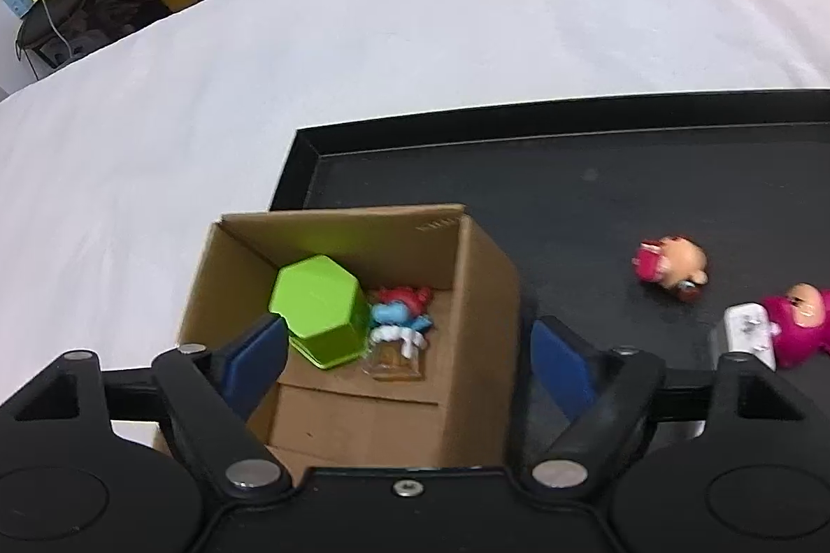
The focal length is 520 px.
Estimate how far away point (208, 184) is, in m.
0.468
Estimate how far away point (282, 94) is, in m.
0.490
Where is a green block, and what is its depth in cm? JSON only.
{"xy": [321, 303], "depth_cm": 27.5}
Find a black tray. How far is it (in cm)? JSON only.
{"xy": [771, 180], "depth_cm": 26.9}
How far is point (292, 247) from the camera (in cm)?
29.1
